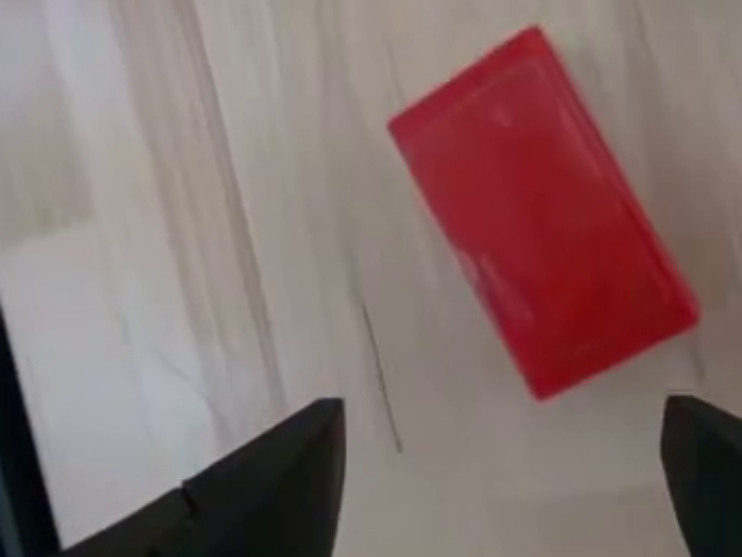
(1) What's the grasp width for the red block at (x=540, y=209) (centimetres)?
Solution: The true width of the red block at (x=540, y=209) is 3.3 cm.
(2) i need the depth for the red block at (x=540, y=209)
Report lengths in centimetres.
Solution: From the lens, the red block at (x=540, y=209) is about 12.6 cm away.
